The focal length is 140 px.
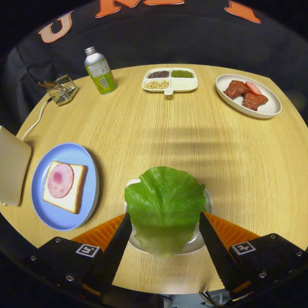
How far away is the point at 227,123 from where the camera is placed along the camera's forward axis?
0.271 metres

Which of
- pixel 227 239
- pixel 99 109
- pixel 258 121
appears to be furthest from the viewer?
pixel 99 109

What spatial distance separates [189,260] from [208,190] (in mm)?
146

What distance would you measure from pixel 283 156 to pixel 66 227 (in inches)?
19.12

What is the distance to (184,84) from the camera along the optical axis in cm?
34.4

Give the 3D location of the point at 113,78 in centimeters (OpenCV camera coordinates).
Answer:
(-13.2, -27.3, 36.6)

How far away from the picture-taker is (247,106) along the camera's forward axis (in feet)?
0.873

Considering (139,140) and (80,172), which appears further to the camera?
(139,140)

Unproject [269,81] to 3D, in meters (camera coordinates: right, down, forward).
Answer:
(0.472, -0.361, 0.354)

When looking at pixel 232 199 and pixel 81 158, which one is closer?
pixel 232 199

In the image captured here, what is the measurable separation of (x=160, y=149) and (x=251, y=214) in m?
0.218

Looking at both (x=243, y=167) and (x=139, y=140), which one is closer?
(x=243, y=167)

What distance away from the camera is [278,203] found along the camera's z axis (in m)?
0.169

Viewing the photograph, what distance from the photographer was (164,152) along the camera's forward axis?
0.857 feet

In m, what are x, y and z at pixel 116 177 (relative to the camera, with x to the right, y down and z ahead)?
(-0.069, 0.049, 0.252)

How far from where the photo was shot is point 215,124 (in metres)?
0.274

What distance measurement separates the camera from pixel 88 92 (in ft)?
1.438

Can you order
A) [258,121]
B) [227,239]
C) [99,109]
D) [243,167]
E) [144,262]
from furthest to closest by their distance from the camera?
[99,109] → [258,121] → [243,167] → [144,262] → [227,239]

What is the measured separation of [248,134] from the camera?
0.249 m

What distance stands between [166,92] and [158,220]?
31.8cm

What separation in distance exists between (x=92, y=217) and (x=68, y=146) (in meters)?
0.178

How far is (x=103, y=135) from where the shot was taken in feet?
1.019

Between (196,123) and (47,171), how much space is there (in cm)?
37.1
